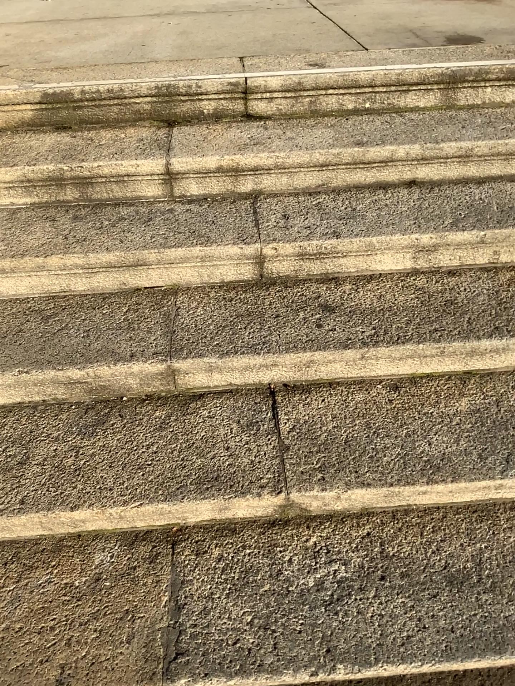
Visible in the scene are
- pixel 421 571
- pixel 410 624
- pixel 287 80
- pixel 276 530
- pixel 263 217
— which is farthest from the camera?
pixel 287 80

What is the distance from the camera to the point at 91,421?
4.71 ft

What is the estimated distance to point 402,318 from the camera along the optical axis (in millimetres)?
1488

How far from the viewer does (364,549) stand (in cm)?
126

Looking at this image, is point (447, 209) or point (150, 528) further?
point (447, 209)

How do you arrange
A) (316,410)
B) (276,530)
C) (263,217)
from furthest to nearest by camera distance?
(263,217) > (316,410) > (276,530)

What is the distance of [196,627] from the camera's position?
1.12 meters

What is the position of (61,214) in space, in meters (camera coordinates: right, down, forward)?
(-0.60, -0.37, 1.75)

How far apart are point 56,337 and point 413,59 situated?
5.04ft

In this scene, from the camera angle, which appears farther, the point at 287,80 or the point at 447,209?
the point at 287,80

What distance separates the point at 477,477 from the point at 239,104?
1392 mm

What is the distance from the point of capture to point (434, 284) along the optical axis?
1623mm

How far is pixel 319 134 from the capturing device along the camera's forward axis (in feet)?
6.14

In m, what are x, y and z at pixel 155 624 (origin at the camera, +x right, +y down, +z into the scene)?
(-0.20, 0.57, 1.13)

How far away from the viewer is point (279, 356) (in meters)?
1.39

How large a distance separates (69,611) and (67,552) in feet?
0.46

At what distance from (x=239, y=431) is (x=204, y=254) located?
51 cm

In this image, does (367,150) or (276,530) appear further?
(367,150)

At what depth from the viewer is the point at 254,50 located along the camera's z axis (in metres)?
2.34

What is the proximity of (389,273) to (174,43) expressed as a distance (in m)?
1.48

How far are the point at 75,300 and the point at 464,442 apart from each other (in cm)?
109

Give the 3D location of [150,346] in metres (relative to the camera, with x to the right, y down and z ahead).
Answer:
(-0.27, 0.03, 1.43)

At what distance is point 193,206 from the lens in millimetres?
1767
